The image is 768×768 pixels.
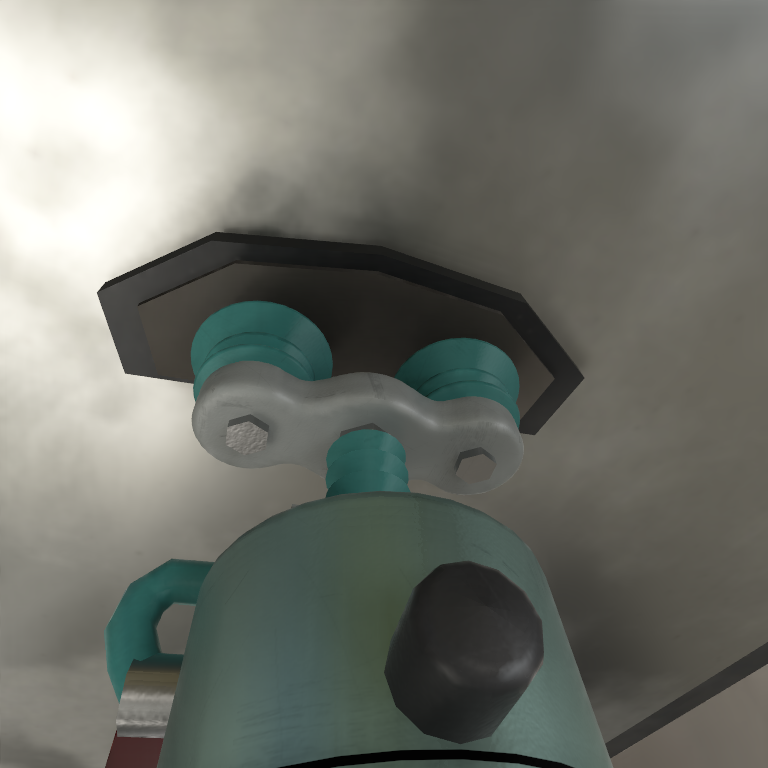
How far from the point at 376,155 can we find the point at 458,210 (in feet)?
0.078

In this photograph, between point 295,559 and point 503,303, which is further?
point 503,303

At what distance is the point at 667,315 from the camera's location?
15.4cm

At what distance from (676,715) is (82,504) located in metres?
0.329

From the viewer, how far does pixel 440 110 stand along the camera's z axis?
0.120m

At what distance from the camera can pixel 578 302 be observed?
150 millimetres

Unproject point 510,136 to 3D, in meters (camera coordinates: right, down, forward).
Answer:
(0.029, -0.056, 0.124)

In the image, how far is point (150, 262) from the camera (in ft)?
0.442

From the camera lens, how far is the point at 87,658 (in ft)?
0.768

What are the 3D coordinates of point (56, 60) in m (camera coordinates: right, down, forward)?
(-0.066, -0.065, 0.110)

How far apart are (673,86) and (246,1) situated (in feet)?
0.303

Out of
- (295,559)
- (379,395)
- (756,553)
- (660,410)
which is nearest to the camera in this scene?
(295,559)

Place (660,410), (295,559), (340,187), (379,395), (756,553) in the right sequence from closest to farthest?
(295,559)
(379,395)
(340,187)
(660,410)
(756,553)

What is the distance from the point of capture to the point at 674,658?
26.8 centimetres

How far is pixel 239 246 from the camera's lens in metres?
0.128

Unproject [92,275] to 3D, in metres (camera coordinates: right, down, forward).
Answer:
(-0.073, -0.027, 0.136)

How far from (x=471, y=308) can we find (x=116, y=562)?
0.521 ft

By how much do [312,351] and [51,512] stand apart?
12.2cm

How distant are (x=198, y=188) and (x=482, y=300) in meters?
0.074

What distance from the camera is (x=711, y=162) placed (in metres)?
0.130

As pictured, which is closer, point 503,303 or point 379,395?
point 379,395

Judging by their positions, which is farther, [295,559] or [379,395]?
[379,395]

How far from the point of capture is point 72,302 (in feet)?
0.460
